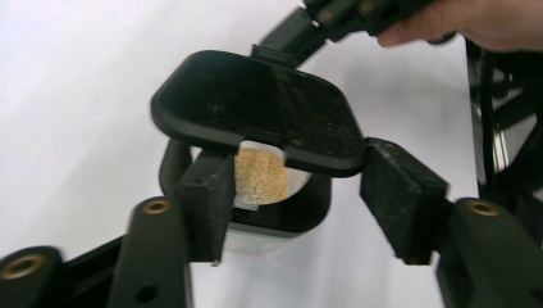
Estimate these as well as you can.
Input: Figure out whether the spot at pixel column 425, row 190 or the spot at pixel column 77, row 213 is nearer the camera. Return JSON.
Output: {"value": "spot at pixel column 425, row 190"}
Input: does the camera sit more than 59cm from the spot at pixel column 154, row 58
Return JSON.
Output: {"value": false}
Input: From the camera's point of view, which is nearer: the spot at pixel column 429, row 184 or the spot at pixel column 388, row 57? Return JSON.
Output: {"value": "spot at pixel column 429, row 184"}
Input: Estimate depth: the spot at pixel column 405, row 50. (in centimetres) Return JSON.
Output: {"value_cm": 30.5}
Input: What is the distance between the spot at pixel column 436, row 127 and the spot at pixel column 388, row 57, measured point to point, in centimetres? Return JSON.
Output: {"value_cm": 8.9}
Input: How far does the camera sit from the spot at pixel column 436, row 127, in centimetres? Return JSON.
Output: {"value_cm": 26.6}
